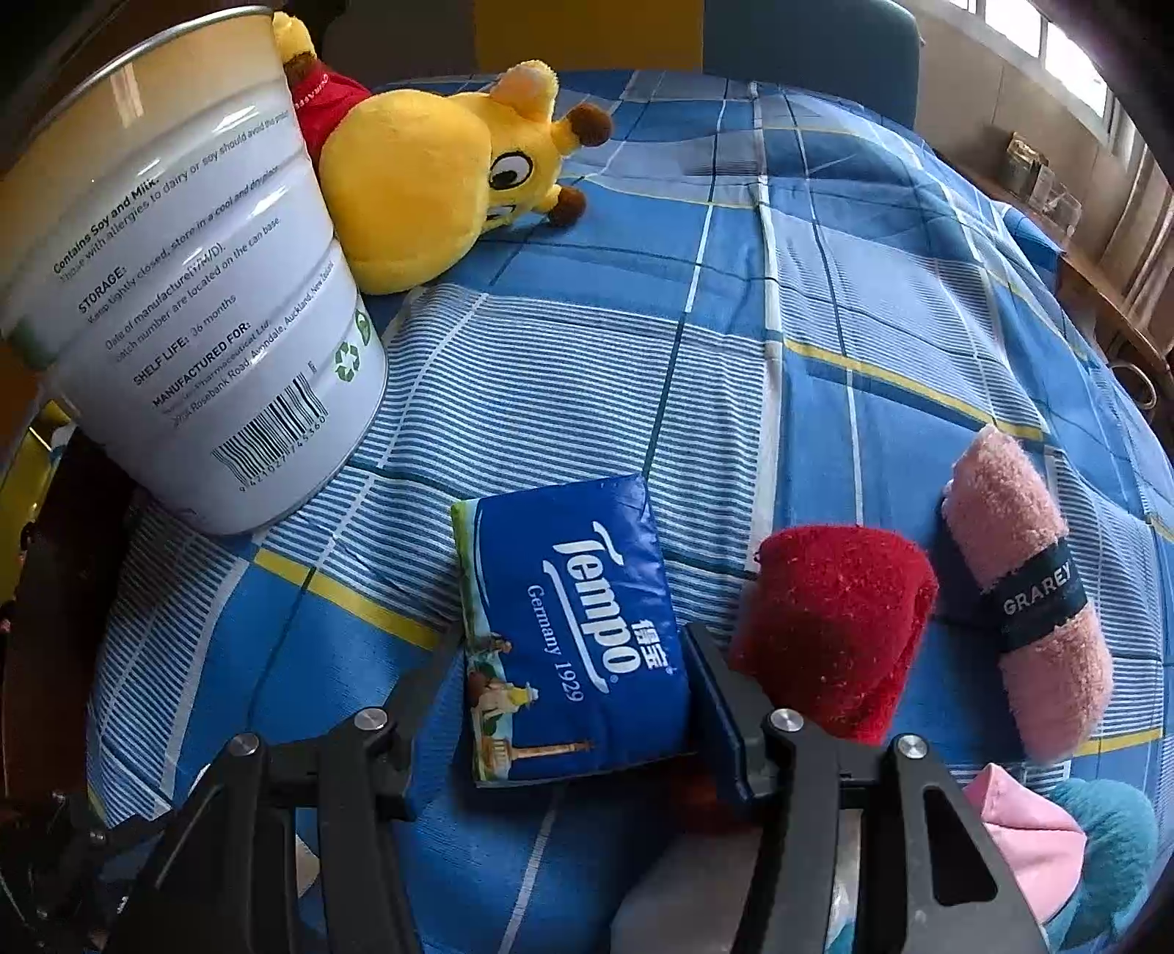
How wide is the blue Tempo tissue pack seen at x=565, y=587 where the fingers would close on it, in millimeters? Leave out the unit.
47

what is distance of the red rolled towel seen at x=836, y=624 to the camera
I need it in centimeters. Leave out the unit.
7.9

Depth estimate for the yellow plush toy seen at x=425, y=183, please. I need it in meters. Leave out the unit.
0.135

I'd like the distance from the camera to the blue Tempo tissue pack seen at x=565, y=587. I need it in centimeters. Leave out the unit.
9.8

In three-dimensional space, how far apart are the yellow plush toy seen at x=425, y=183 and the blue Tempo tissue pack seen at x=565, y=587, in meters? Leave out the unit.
0.160

